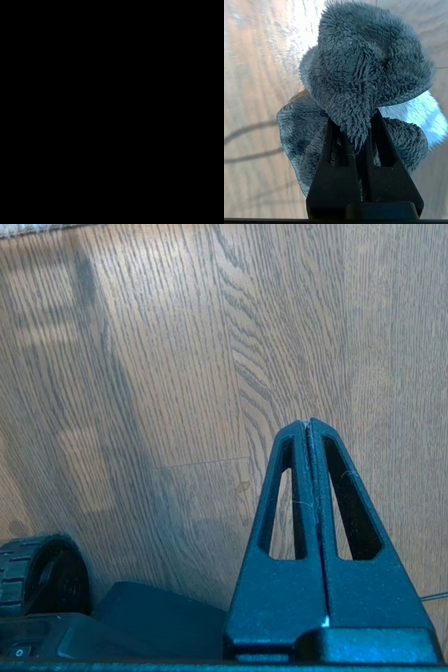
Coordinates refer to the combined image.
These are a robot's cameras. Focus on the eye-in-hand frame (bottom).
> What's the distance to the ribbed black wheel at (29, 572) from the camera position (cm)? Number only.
48.0
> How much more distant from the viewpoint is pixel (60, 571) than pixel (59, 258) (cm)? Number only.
8.6
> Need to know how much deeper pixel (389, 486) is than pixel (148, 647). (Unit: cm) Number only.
7.4
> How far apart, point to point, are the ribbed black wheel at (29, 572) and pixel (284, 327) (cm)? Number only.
39.4
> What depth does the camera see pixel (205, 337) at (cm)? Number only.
44.5
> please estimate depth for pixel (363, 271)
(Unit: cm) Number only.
39.3
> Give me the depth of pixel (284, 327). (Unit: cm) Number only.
42.8
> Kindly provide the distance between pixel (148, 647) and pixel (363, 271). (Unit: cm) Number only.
43.6
